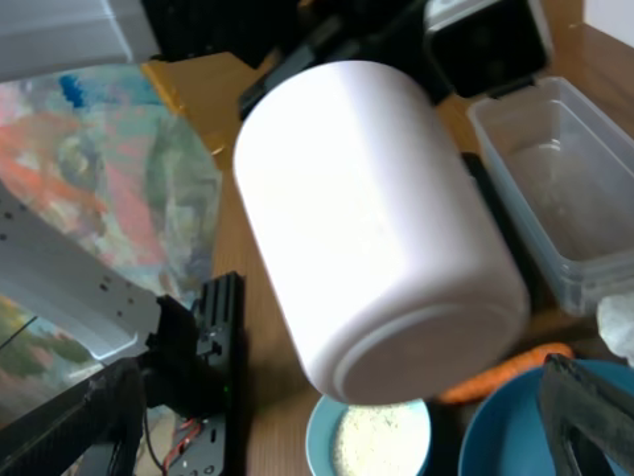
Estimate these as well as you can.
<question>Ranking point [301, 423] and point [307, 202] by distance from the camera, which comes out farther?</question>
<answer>That would be point [301, 423].</answer>
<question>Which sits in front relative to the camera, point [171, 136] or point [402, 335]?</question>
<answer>Point [402, 335] is nearer the lens.</answer>
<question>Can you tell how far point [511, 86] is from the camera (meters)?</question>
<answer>Roughly 0.180 meters from the viewpoint.</answer>
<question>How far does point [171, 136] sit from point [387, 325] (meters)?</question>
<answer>It's about 0.911 meters.</answer>
